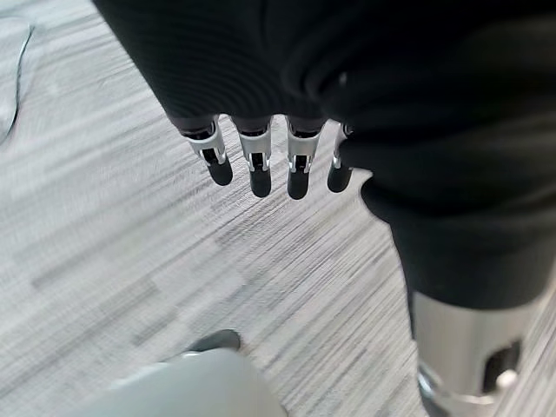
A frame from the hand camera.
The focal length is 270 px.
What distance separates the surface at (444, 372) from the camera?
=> 8.0 cm.
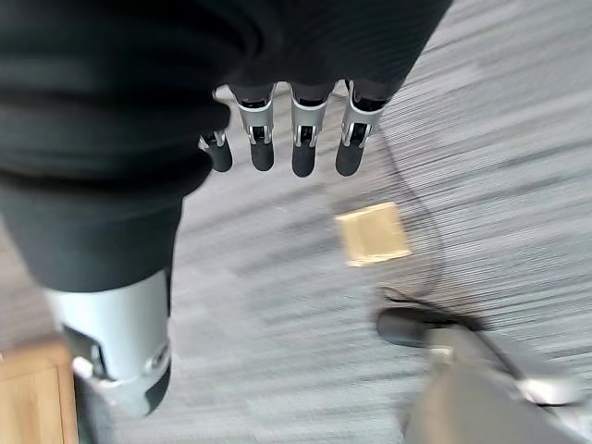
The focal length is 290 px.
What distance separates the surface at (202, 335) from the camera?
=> 68.2 cm.
